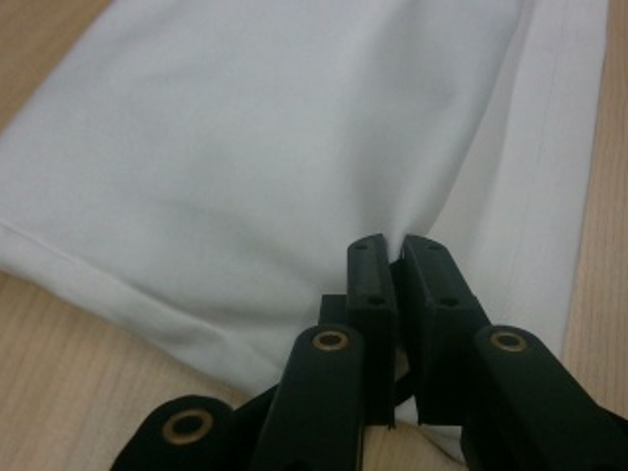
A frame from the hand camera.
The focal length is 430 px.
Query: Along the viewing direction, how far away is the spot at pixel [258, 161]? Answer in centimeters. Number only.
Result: 16
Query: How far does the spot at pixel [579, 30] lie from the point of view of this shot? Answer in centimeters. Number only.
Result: 18
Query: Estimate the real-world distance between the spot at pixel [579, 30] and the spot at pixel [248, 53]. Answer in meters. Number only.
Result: 0.15
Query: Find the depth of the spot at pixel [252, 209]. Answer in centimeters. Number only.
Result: 15
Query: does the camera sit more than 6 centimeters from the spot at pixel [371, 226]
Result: yes
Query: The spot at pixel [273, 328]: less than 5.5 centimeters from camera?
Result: no
